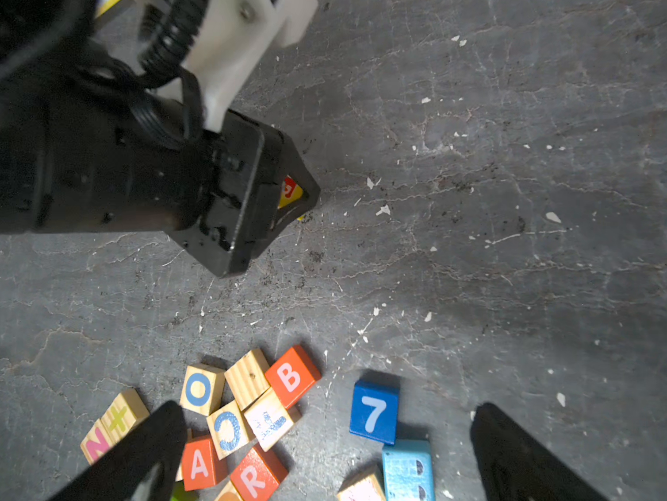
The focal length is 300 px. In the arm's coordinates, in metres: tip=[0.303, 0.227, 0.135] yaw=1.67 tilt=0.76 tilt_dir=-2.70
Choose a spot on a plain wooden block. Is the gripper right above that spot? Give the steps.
Plain wooden block: at (247, 373)
Going straight down, the gripper lands at: (387, 366)
Error right in the image ≈ -0.104 m
Error up in the image ≈ -0.009 m
Image right, in the arm's axes = (cos(yaw), sin(yaw)) = (cos(1.67), sin(1.67)) = (-0.099, 0.995)
Image up, in the arm's axes = (-sin(yaw), cos(yaw)) = (-0.995, -0.099)
Move = error right · image right + error up · image up = -0.104 · (-0.099, 0.995) + (-0.009) · (-0.995, -0.099) = (0.019, -0.103) m
Target = tip + move = (0.303, 0.227) + (0.019, -0.103) = (0.322, 0.124) m
Length of the move = √(0.019² + (-0.103)²) = 0.105 m
Lined up (within 0.02 m)? 0.105 ≥ 0.02, so no
